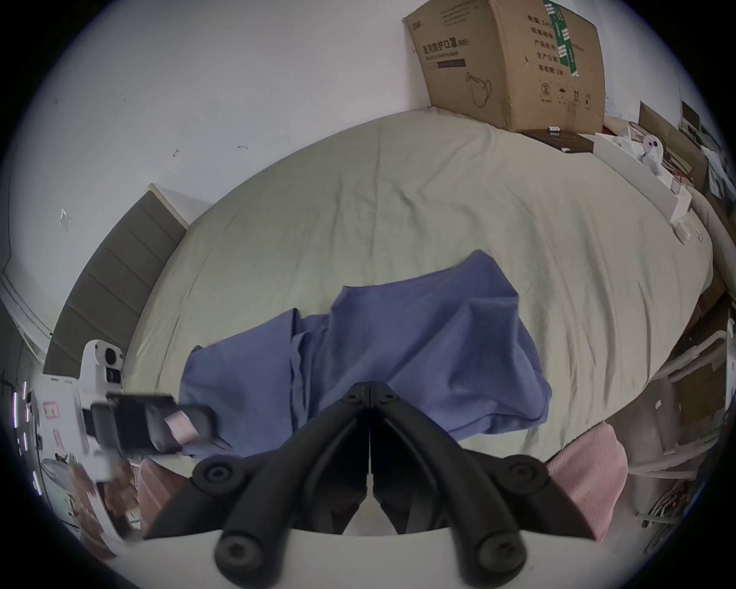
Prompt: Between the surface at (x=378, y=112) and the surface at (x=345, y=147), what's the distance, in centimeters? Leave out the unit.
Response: 43.4

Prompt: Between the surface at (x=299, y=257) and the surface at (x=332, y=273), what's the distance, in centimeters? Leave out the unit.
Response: 8.2

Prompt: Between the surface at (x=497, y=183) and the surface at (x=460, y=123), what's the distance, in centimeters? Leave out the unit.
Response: 42.0

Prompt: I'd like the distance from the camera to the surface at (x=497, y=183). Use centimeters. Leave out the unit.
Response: 28.1

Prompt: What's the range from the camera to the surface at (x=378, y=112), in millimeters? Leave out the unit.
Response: 785

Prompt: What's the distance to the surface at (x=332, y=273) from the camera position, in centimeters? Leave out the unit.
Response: 27.7

